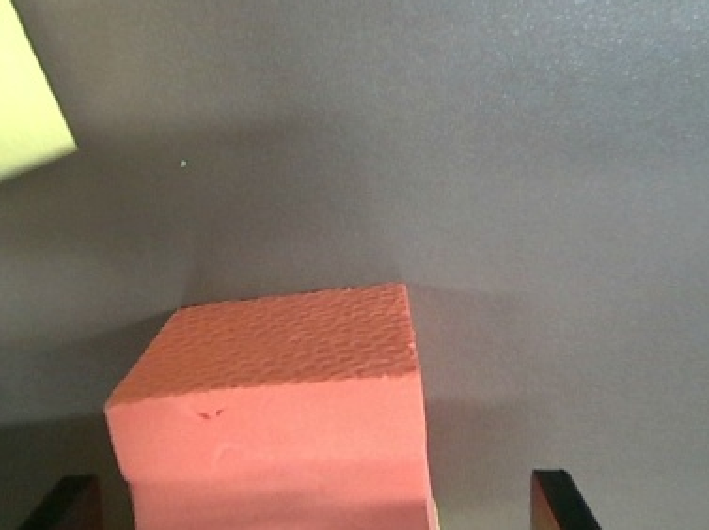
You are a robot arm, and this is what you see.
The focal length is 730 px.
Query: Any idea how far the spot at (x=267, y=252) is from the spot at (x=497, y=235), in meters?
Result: About 0.059m
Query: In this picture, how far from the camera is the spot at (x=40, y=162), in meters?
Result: About 0.184m
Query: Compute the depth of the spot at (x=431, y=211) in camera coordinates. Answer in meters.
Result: About 0.185m
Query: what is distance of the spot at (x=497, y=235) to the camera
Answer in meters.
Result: About 0.186m
